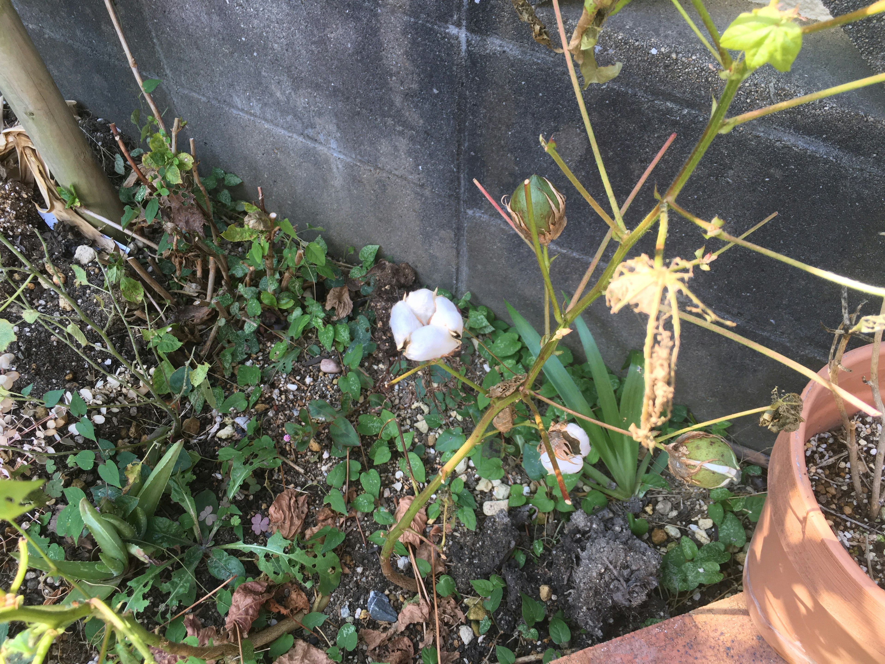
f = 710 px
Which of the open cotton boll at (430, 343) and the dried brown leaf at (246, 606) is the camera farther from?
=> the dried brown leaf
